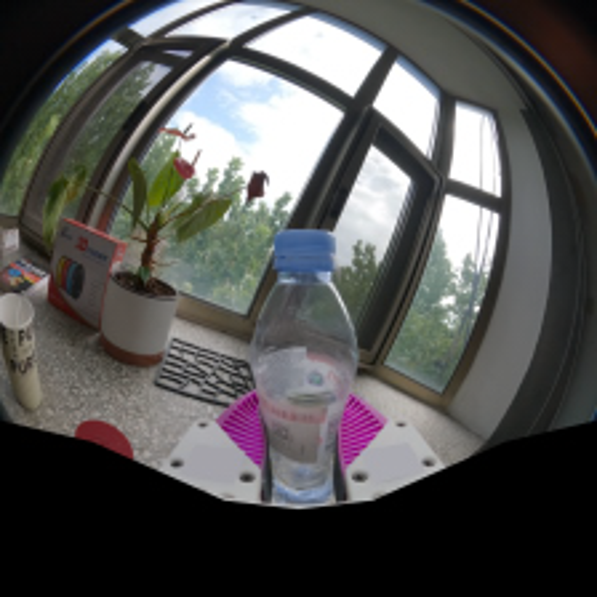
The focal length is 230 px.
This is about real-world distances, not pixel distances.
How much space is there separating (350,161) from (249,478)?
0.920 meters

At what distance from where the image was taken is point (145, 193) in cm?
31.8

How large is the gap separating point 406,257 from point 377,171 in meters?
0.421

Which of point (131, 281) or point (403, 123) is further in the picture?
point (403, 123)

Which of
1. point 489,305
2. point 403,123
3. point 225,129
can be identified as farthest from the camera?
point 403,123

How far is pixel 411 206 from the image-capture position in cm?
101.2

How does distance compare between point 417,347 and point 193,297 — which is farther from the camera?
point 417,347

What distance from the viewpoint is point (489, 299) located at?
0.844 meters

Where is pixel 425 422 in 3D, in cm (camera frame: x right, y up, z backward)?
(46.9, -46.4, -67.8)

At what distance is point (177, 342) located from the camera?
0.561 metres

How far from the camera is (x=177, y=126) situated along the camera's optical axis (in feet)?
1.909

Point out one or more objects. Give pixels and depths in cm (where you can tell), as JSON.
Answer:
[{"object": "bay window", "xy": [347, 134]}, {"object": "pale cup", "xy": [19, 347]}, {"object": "bench", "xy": [201, 414], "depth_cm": 34.7}, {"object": "blue cap", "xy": [307, 251]}, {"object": "potted plant", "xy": [147, 267], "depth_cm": 39.5}, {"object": "clear plastic water bottle", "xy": [305, 374]}]

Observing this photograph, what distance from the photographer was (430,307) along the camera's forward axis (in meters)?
1.034

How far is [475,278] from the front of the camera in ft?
3.018

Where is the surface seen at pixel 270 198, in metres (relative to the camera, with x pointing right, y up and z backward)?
(-0.103, 0.362, -0.794)

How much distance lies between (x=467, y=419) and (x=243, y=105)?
1.655 meters

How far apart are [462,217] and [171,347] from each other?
142.0cm

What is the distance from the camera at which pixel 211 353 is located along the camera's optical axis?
0.611 m
